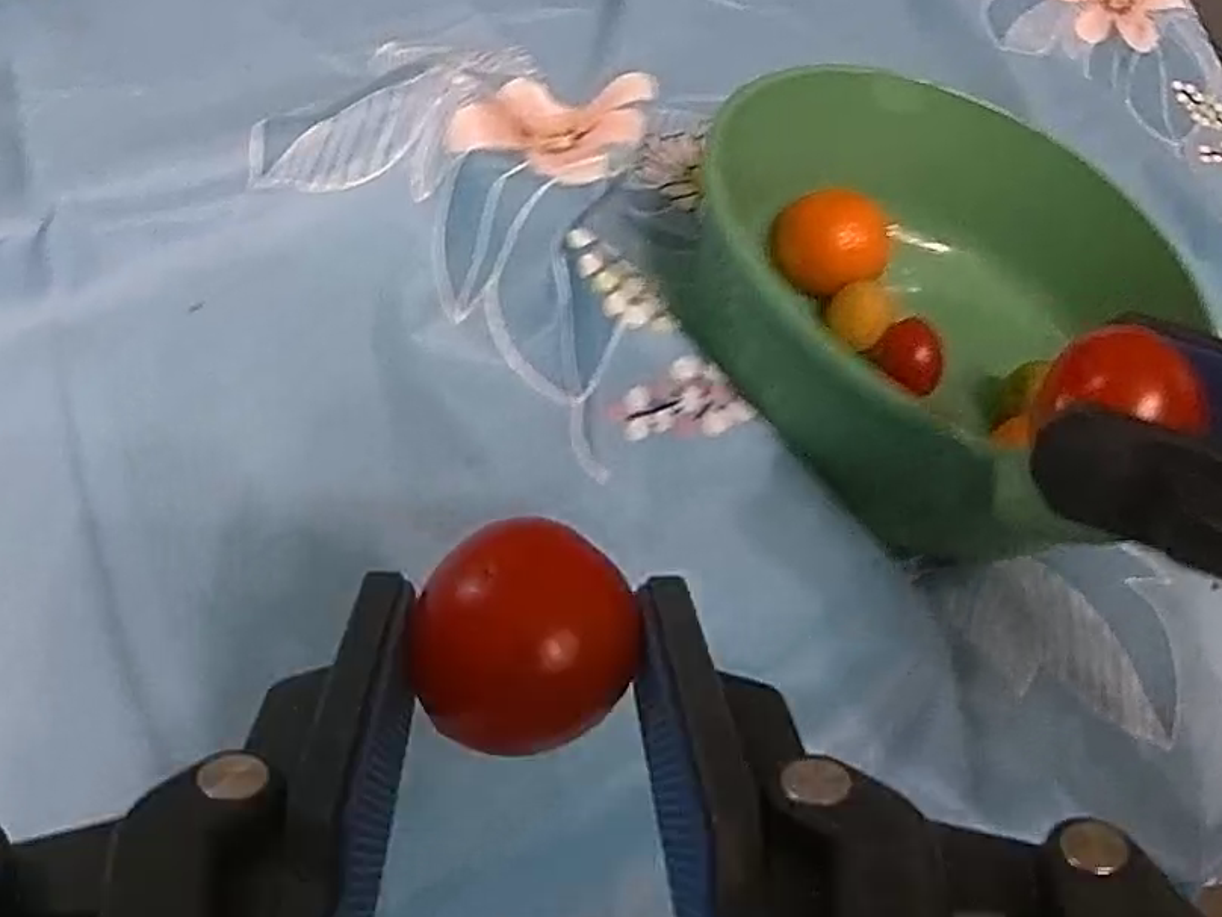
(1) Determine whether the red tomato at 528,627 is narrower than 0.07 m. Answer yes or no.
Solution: yes
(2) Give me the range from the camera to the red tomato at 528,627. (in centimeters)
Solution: 10.3 cm
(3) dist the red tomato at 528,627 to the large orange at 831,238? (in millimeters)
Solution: 280 mm
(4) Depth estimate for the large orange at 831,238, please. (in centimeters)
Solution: 34.5 cm
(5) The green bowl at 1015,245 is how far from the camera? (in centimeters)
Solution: 36.9 cm
